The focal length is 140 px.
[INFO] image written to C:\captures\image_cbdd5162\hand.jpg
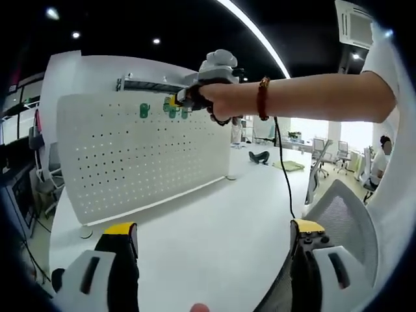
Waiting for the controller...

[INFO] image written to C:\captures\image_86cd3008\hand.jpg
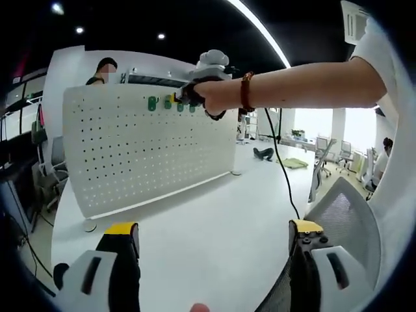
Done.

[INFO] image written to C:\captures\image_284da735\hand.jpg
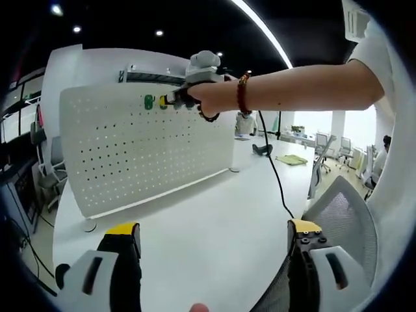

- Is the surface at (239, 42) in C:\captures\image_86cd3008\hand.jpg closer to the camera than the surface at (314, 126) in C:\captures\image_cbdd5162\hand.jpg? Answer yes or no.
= yes
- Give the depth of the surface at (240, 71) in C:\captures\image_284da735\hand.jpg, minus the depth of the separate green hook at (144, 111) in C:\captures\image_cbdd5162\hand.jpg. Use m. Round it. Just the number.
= 3.68
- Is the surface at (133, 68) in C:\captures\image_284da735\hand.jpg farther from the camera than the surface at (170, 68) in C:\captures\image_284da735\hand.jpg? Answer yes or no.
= no
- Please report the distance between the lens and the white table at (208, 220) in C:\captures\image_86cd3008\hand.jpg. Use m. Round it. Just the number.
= 0.36
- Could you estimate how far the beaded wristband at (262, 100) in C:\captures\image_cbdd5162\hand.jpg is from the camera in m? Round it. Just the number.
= 0.16
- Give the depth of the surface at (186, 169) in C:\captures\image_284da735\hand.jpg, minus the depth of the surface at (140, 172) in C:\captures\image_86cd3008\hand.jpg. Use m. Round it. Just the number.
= 0.14
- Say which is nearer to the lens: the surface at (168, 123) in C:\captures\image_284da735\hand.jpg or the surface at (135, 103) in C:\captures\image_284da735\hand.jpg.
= surface at (135, 103) in C:\captures\image_284da735\hand.jpg
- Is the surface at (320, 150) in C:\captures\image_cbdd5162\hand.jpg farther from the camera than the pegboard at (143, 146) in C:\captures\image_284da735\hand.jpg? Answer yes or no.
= yes
